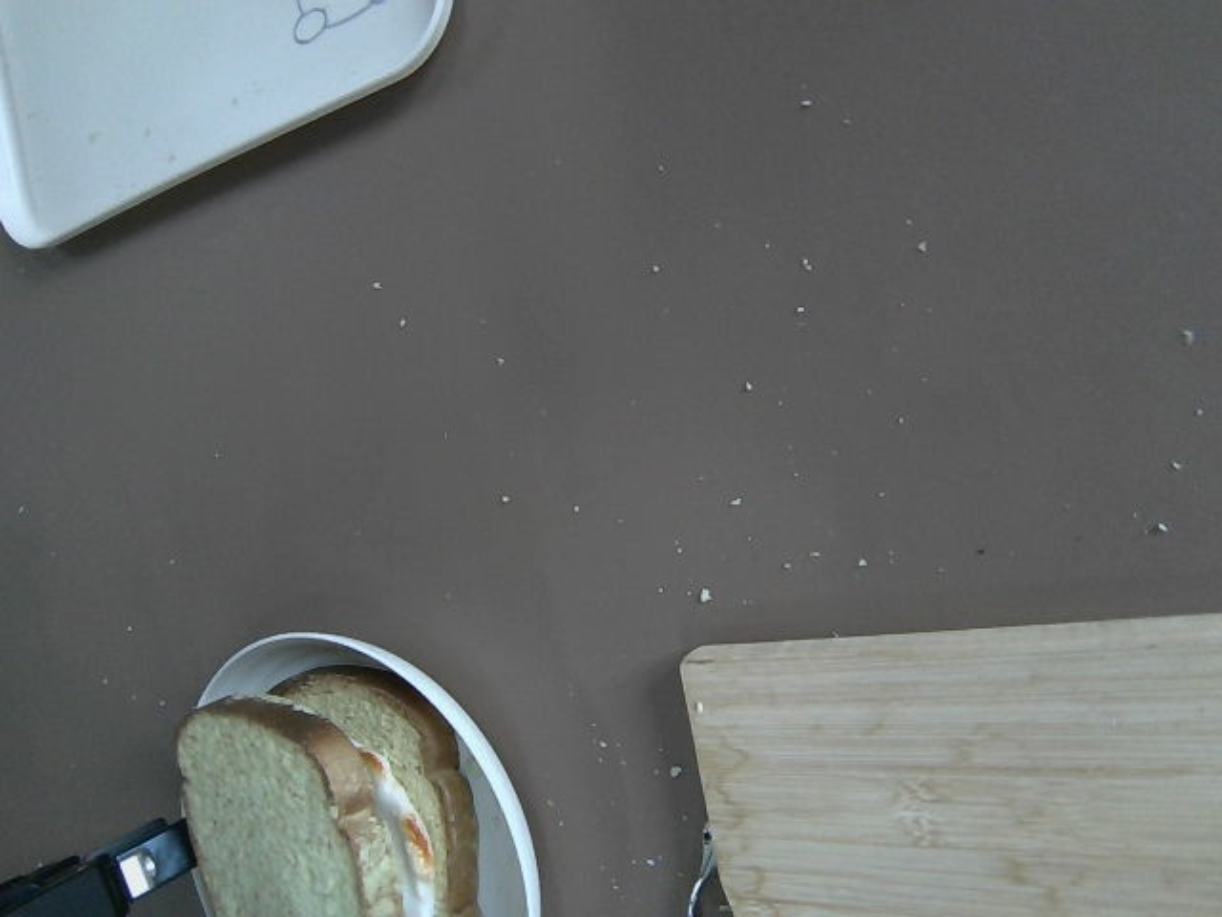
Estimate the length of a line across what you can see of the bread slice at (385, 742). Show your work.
Actual size ≈ 10.3 cm
Opposite edges: (333, 670), (476, 867)
Size in the image = √((476 - 333)² + (867 - 670)²) = 243 px
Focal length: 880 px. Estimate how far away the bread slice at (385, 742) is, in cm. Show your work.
Distance = focal length × actual size / size in the image = 880 × 10.3 / 243 = 37.3 cm
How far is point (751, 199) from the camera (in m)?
0.30
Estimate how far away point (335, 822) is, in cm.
32.9
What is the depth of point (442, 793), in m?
0.36
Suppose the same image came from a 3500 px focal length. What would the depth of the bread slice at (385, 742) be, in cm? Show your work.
Distance = focal length × actual size / size in the image = 3500 × 10.3 / 243 = 148.4 cm
